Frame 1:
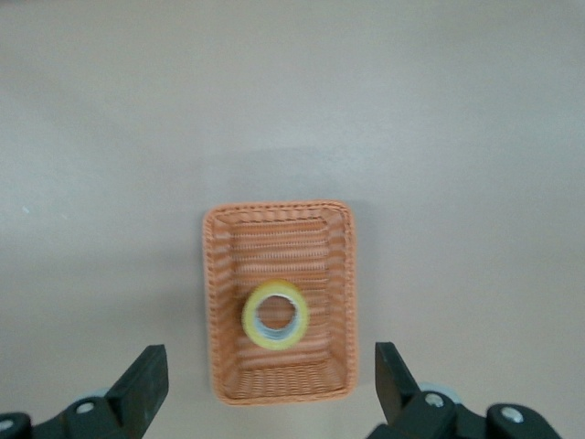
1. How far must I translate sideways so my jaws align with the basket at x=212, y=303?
Left by 12.1 cm.
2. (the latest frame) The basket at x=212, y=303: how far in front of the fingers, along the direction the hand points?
41.2 cm.
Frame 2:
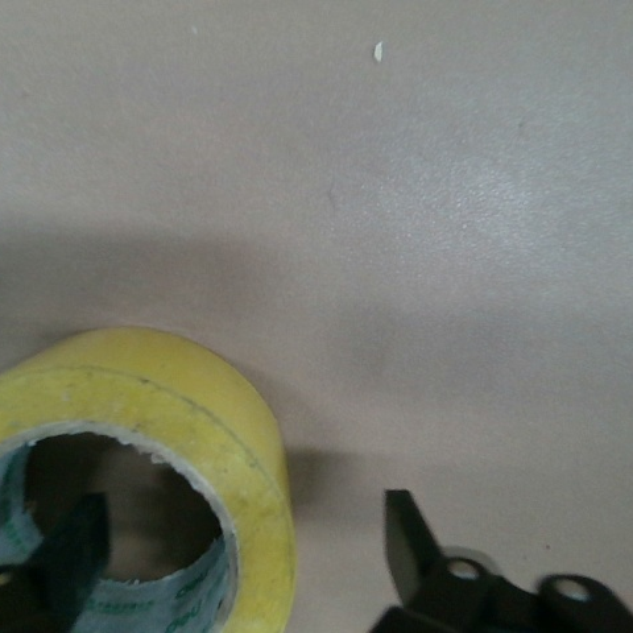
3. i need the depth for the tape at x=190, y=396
12.2 cm.
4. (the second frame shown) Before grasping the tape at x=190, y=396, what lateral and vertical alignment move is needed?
Left by 1.1 cm, then up by 4.6 cm.
